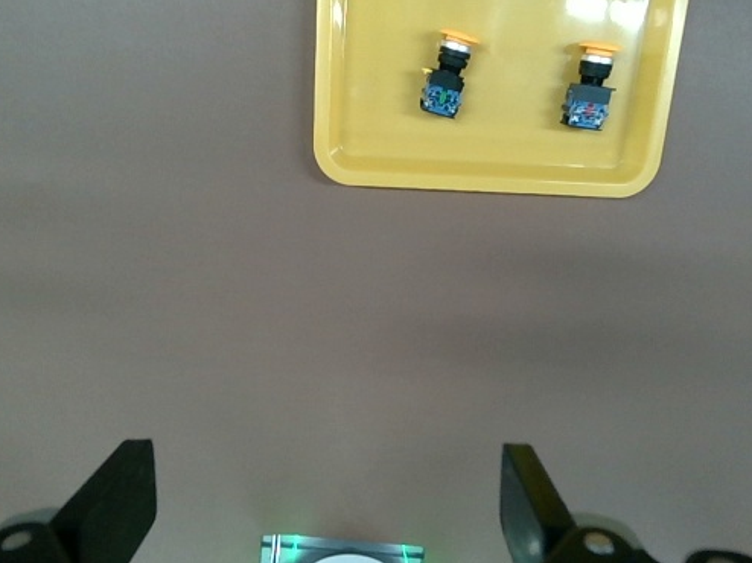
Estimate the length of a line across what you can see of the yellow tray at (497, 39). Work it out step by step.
Real size ≈ 33.3 cm
Edge pixels: (317, 28), (677, 51)
Apparent size = √((677 - 317)² + (51 - 28)²) = 361 px
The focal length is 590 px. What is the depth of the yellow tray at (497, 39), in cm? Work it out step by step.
Depth = focal length × real size / apparent size = 590 × 33.3 / 361 = 54.4 cm
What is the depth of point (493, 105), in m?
0.574
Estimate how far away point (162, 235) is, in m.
0.600
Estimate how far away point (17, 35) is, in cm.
54.6
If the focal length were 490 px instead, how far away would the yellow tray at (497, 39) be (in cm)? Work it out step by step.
Depth = focal length × real size / apparent size = 490 × 33.3 / 361 = 45.2 cm
